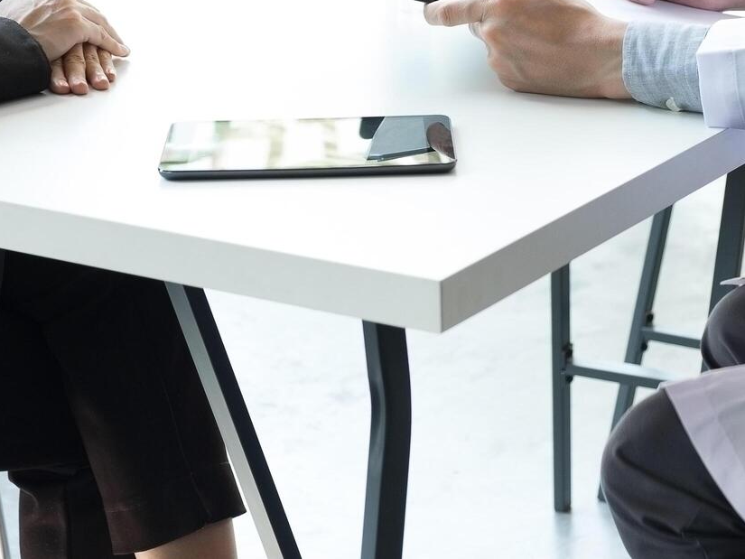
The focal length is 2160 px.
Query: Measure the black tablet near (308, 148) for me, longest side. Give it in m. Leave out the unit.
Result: 0.18
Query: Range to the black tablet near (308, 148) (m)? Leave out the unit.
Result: 1.33
